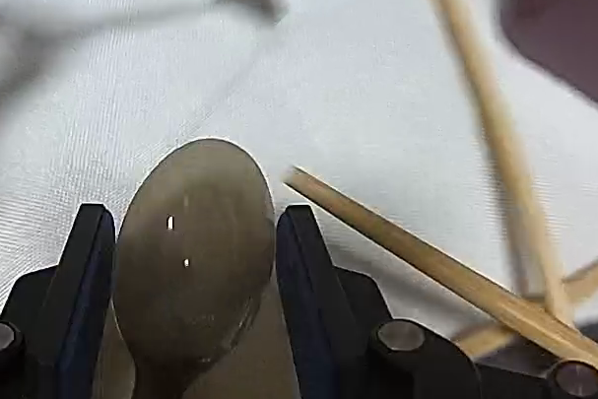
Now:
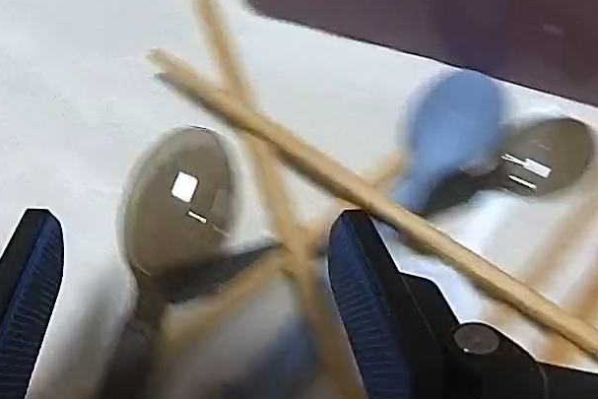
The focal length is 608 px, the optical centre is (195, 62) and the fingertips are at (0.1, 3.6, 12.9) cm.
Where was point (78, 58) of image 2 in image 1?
[314, 59]
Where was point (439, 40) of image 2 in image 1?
out of view
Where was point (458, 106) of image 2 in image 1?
out of view
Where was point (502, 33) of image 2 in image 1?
out of view
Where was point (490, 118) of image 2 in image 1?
out of view
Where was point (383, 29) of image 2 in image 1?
out of view
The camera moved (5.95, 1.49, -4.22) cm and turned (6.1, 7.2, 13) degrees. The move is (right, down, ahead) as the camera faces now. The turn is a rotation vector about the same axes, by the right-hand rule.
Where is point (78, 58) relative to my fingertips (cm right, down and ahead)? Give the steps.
Match in image 1: (314, 59)
Lens distortion: small
Corrected for the turn = (314, 59) rotated by (-6.1, -7.2, -13) degrees = (241, 105)
Shift in x = 241 - 78 = 163 px
Pixels from centre = 241 - 195 = 46 px
Depth = (focal length * move right - pixels from centre * move ahead) / shift = (608 * 5.95 - 46 * (-4.22)) / 163 = (3617.6 - (-194.12)) / 163 = 3811.72 / 163 = 23.4 cm
Right of the camera = (x - centre x) * depth / focal length = (78 - 195) * 23.4 / 608 = -4.5 cm
Down from the camera = (y - centre y) * depth / focal length = (58 - 62) * 23.4 / 608 = -0.2 cm
From the fingertips = (right, down, depth) - fingertips = (-4.5, -0.2, 23.4) - (0.1, 3.6, 12.9) = (-4.6, -3.8, 10.5) cm
Between the fingers? no
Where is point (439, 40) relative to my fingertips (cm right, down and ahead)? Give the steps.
Match in image 1: out of view, so can't triangulate
Depth ~ 20.9 cm
Right of the camera ~ 8.9 cm
Down from the camera ~ -0.8 cm
From the fingertips = (right, down, depth) - fingertips = (8.9, -0.8, 20.9) - (0.1, 3.6, 12.9) = (8.8, -4.4, 8.0) cm
Between the fingers? no
